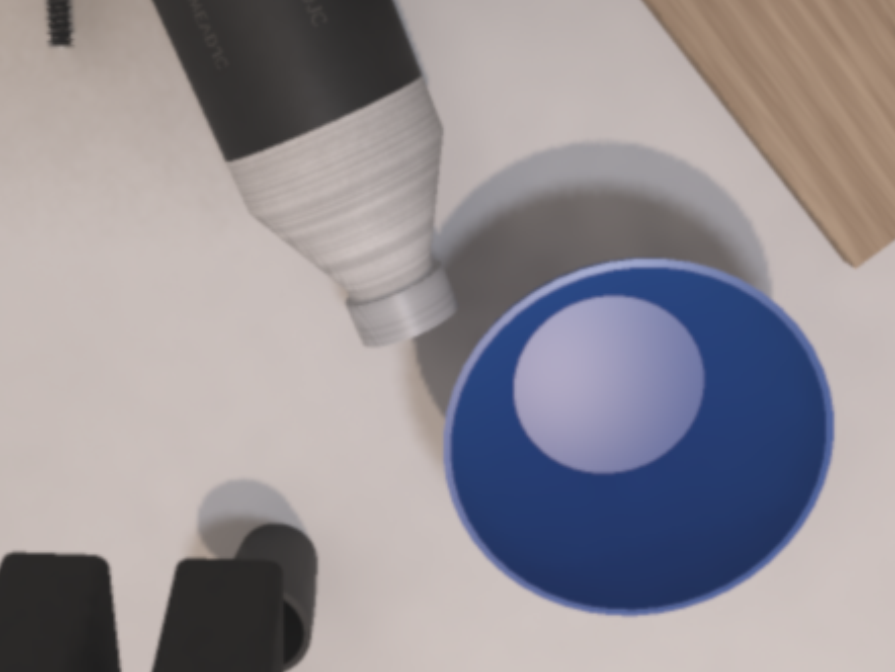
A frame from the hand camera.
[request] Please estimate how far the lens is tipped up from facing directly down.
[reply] 17°.
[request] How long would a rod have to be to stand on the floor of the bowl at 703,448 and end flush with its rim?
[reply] 2 in.
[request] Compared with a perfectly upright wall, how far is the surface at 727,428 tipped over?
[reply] 28°.
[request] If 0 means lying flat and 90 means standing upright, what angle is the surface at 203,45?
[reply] 38°.
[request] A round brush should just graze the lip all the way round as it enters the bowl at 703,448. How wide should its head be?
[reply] 4 in.
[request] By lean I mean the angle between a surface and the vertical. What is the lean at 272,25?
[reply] 88°.
